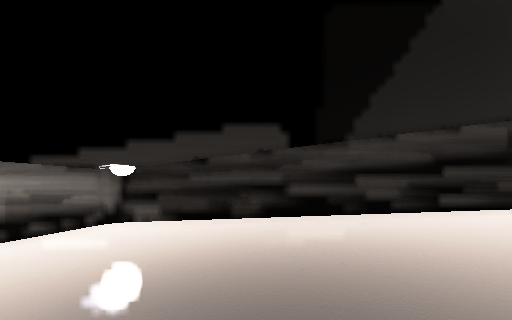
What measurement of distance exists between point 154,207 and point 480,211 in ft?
1.10

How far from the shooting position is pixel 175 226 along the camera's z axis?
20.2 centimetres

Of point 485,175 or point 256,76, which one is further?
point 485,175

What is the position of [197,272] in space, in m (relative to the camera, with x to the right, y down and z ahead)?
(-0.024, 0.045, 0.079)

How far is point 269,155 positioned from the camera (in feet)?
0.74

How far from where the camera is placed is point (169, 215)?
0.25 meters

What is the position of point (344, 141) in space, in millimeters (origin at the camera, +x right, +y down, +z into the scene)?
(92, -19, 205)

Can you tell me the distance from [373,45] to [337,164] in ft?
0.50

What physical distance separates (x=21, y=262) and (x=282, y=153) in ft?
0.68

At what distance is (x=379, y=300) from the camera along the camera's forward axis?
5.2 centimetres

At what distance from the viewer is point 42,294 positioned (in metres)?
0.07

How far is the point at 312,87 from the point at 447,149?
17.7 centimetres

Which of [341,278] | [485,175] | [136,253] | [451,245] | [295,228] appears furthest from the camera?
[485,175]

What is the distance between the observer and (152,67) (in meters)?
0.07

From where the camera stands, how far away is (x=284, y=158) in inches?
8.67

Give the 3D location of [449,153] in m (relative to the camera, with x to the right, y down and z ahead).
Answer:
(0.176, -0.006, 0.179)

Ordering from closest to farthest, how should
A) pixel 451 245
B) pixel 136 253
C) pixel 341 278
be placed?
pixel 341 278
pixel 451 245
pixel 136 253

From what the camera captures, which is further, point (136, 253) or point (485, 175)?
point (485, 175)

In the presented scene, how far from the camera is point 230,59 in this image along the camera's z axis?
66mm

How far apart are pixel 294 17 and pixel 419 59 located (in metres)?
0.06

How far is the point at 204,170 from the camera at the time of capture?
0.808 feet

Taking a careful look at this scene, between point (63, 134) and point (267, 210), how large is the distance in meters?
0.18
